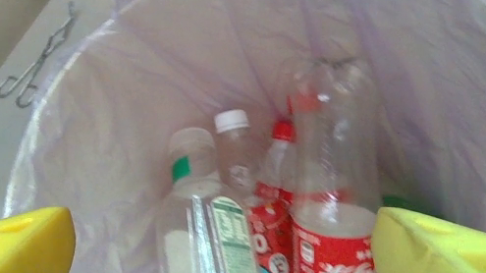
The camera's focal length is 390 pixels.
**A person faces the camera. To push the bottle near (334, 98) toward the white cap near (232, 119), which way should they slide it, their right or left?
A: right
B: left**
A: right

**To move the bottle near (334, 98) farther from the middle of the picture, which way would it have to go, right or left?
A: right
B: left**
A: right

